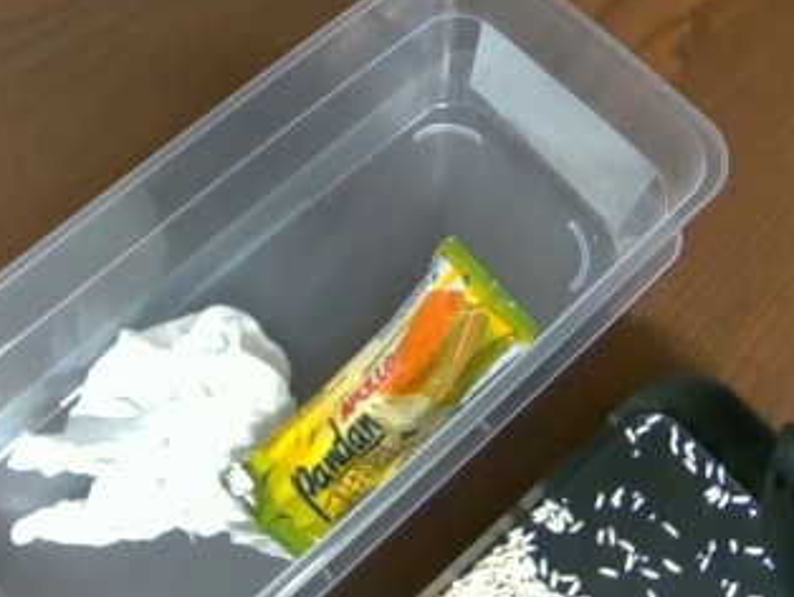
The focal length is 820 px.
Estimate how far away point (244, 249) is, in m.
0.365
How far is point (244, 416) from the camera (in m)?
0.308
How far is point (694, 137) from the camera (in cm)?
27.1
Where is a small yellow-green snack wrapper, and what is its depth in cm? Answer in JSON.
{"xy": [461, 330], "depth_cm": 33.7}
